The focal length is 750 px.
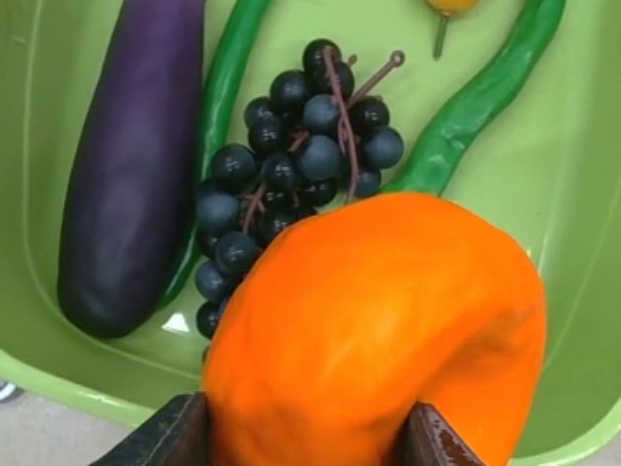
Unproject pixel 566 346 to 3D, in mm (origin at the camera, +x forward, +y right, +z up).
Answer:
(323, 113, -50)

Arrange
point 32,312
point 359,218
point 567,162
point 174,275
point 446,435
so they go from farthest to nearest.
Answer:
point 567,162 > point 174,275 > point 32,312 > point 359,218 > point 446,435

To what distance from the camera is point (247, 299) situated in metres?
0.143

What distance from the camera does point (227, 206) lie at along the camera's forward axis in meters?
0.309

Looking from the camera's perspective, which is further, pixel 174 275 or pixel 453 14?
pixel 453 14

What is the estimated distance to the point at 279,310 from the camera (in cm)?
13.5

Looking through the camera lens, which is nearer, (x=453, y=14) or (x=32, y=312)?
(x=32, y=312)

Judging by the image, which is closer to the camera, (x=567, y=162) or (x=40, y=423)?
(x=40, y=423)

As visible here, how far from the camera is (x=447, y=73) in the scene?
36.8 cm

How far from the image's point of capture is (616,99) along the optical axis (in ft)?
1.133

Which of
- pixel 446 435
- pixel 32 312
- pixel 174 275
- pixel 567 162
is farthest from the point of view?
pixel 567 162

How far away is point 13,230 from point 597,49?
0.283m

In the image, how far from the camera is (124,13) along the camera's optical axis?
1.094ft

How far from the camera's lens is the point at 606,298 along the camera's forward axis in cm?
30.8

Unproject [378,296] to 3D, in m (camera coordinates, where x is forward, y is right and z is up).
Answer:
(0.131, 0.012, -0.011)

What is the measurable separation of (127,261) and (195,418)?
0.188 metres

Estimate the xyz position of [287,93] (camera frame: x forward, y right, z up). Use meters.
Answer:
(0.328, -0.009, 0.059)

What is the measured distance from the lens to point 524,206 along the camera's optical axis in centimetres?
36.0

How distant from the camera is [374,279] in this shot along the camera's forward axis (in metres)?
0.134

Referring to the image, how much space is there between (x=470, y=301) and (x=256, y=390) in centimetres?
4.3

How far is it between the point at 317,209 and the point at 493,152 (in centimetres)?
9.1

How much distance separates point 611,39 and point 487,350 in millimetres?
264

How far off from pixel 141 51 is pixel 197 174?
0.182 feet
